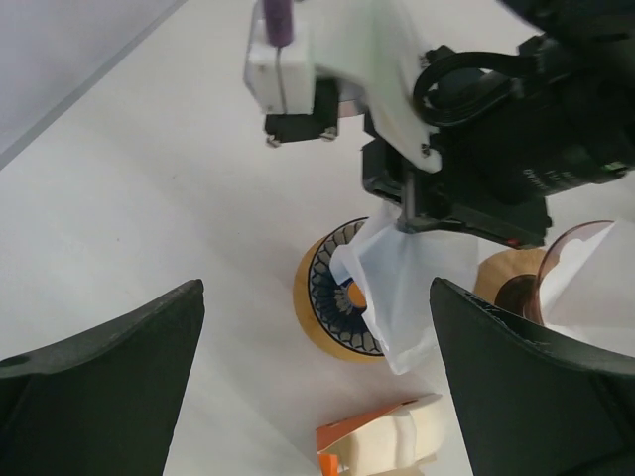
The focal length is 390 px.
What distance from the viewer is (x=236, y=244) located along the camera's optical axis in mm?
486

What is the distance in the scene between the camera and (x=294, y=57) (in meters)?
0.104

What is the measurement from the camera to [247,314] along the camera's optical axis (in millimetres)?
470

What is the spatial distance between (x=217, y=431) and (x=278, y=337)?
12.5cm

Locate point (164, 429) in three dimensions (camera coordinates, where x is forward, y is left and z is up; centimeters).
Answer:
(11.2, 4.6, -5.5)

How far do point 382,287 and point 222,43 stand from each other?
47.3 cm

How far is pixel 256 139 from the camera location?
1.689ft

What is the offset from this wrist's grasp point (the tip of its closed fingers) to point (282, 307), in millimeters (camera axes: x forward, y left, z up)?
(323, 45, -64)

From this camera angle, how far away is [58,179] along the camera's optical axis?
494mm

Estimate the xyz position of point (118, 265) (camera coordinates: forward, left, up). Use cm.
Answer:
(47.5, 25.0, -3.0)

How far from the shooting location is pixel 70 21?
464mm

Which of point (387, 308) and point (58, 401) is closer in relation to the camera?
point (58, 401)

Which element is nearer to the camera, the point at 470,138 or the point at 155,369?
the point at 155,369

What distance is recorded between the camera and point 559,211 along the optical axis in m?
0.512

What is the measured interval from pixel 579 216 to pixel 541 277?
344 millimetres

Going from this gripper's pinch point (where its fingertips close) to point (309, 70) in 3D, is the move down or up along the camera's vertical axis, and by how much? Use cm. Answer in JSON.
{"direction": "up", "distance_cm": 6.4}

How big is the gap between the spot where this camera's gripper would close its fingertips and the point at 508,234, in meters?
0.089

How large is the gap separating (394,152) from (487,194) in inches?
1.62

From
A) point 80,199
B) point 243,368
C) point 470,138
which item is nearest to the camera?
point 470,138

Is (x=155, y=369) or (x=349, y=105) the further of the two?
(x=349, y=105)

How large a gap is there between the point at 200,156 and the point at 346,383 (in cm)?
34.1

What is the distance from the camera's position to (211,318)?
0.467 metres

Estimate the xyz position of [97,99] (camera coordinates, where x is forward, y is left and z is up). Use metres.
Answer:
(0.518, 0.301, 0.191)

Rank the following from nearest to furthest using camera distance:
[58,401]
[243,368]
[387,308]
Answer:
[58,401]
[387,308]
[243,368]

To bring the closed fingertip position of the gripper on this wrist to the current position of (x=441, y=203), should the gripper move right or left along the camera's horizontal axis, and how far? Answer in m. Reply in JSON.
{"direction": "right", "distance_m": 0.046}

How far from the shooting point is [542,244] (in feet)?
0.597

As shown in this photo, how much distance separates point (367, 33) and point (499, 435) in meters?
0.115
